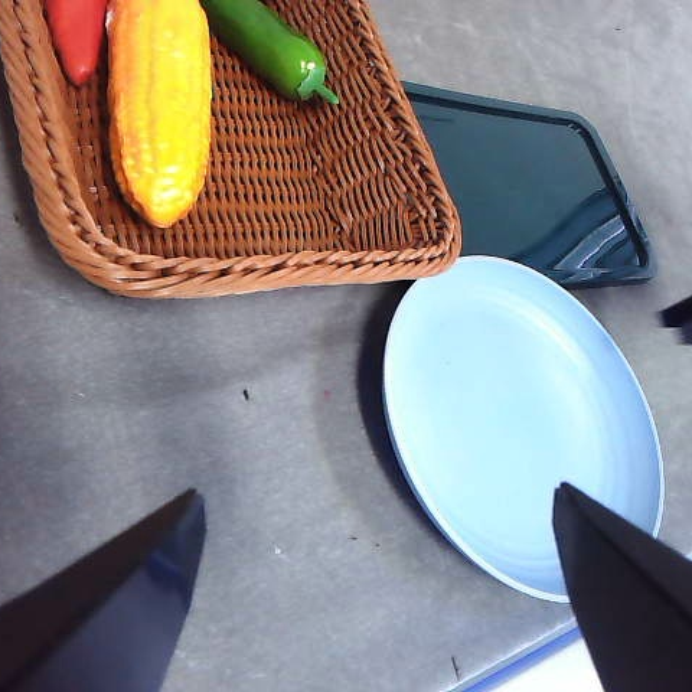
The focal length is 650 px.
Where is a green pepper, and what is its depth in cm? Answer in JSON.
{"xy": [286, 58], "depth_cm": 36.1}
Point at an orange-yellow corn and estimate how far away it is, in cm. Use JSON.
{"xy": [157, 36], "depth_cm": 29.7}
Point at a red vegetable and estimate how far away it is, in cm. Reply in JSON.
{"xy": [84, 28], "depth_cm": 30.8}
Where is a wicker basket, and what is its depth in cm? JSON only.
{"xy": [320, 193], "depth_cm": 37.8}
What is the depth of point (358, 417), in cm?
34.0
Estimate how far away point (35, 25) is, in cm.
26.5
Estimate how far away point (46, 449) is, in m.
0.259
